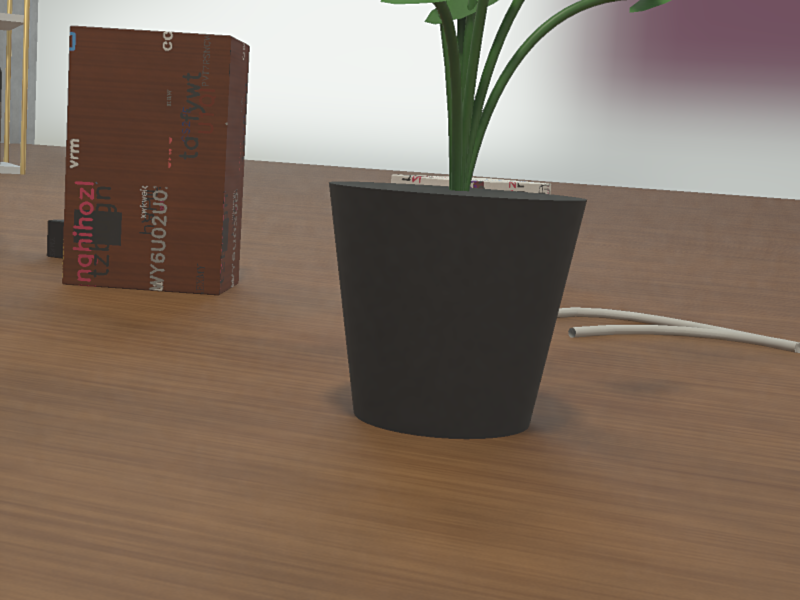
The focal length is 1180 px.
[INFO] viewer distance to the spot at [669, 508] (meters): 0.35
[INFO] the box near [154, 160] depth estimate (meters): 0.74
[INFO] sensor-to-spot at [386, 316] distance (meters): 0.41
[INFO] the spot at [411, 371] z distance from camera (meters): 0.41
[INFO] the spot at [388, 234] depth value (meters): 0.40
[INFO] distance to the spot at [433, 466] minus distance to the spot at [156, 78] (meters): -0.35
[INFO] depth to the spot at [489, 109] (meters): 0.43
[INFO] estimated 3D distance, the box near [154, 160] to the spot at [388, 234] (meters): 0.37
